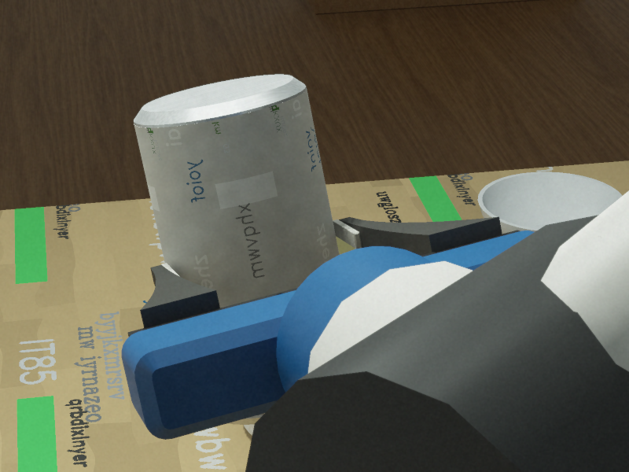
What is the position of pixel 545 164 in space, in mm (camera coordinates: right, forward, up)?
(392, 2839, 122)

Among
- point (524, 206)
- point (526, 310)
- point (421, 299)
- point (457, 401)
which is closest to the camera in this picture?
point (457, 401)

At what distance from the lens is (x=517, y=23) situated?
352.4cm

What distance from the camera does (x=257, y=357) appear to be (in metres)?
0.48

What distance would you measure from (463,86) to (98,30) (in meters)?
0.83

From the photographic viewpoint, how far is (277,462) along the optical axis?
35.9 centimetres

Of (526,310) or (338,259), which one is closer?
(526,310)

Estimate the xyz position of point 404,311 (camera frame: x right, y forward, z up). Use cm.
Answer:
(2.2, 40.6, -1.8)

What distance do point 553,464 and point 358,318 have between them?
0.11m

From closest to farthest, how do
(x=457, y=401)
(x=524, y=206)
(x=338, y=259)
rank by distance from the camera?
(x=457, y=401), (x=338, y=259), (x=524, y=206)

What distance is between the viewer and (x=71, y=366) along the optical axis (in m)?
1.00

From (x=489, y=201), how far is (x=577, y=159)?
174.4 cm

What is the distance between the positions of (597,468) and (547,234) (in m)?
0.09

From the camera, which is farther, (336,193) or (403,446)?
(336,193)

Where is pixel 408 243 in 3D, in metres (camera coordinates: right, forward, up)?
(0.031, 0.559, -0.002)

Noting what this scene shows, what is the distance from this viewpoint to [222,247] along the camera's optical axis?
0.61 m

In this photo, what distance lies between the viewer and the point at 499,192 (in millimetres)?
1159

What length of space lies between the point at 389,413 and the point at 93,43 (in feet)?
10.42

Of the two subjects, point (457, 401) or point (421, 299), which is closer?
point (457, 401)

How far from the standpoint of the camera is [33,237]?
3.817 feet

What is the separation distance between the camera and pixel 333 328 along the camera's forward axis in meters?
0.43

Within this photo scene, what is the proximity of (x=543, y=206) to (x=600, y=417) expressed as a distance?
2.768 feet

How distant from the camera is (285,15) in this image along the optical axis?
141.62 inches
